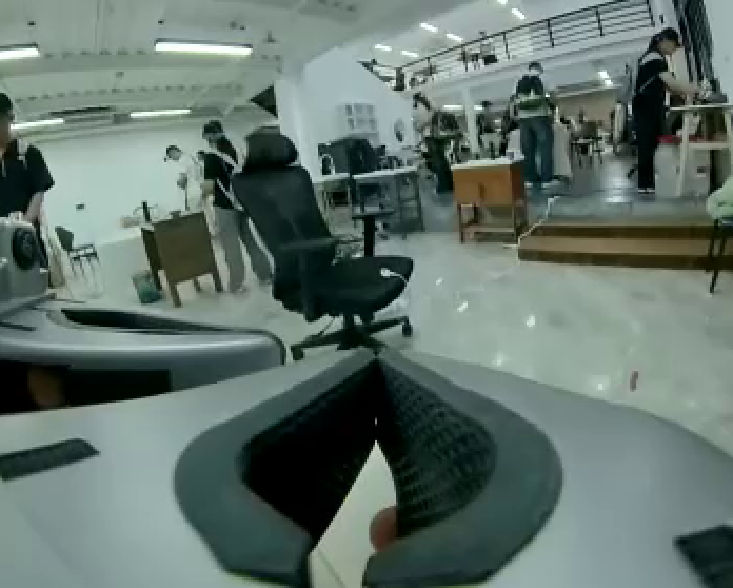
camera to point x=95, y=230 distance pls
In meters, please. Reply in plain English.
I'd estimate 4.49 metres.
At what distance from the camera does point x=182, y=241 appear? In meters, please. Reply in plain English.
It's about 2.44 metres away.
Compared to point x=635, y=247, how much farther from the lens is point x=112, y=32? In meters, please. Reply in plain English.
0.33 metres behind.
Estimate the real-world distance between point x=182, y=241 and point x=95, y=230. In meters, please. Reply in plain English.
I'd say 3.70 metres.
Point x=154, y=283 and point x=365, y=81: how much farther off is the second one? In meters, please. Reply in plain English.
1.28 metres, approximately.
What's the range from the camera to point x=399, y=66? In meters, please. Reply in plain English.
I'd estimate 4.22 metres.
how far away is point x=365, y=81 from point x=112, y=32
In meters, please. Reply in plain English.
My estimate is 3.54 metres.
I need the actual distance from point x=635, y=247 to point x=154, y=283, not the on-screen one. In meters, please. Reply in plain English.
About 4.05 metres.
